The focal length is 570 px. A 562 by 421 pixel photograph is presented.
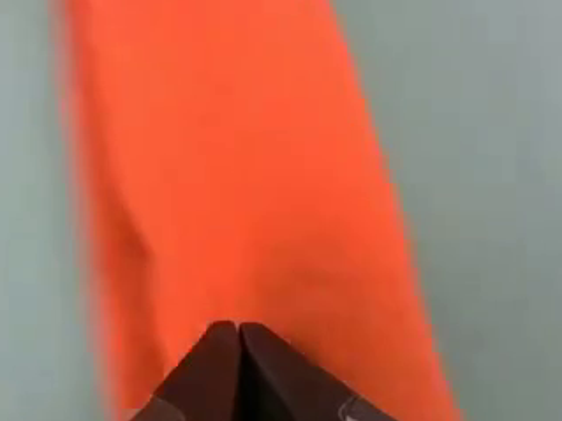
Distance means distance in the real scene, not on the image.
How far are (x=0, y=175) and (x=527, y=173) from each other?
0.422 ft

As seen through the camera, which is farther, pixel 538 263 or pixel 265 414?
pixel 538 263

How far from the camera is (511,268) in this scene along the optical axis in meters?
0.134

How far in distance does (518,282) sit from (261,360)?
7.1 centimetres

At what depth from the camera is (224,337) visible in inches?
3.78

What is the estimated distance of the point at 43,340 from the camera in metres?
0.126

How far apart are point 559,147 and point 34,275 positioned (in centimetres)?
12.7

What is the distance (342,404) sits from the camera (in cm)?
7.3

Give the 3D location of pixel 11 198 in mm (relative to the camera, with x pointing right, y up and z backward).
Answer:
(-70, 3, -139)

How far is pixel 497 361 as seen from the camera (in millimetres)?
127

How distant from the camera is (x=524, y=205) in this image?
0.456ft

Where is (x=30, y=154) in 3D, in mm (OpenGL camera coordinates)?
(-66, 15, -143)

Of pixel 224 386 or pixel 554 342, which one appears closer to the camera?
pixel 224 386

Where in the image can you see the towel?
[231,161]

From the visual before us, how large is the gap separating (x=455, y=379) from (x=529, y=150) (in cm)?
5.6

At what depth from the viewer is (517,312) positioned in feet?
0.428

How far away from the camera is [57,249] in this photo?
13.4 cm
